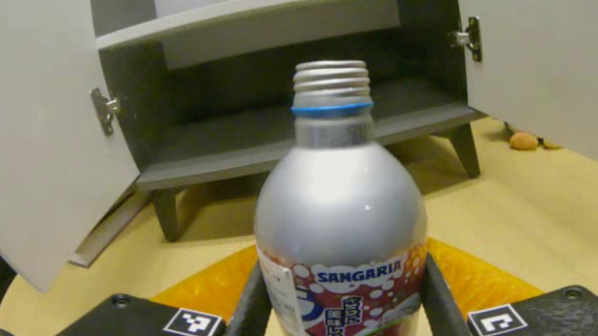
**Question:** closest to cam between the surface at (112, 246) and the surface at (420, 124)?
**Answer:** surface at (420, 124)

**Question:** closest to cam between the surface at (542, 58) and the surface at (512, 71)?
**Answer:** surface at (542, 58)

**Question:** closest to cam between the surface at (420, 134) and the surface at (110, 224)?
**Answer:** surface at (420, 134)

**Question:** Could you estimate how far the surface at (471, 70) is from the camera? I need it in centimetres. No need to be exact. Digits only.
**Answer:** 31

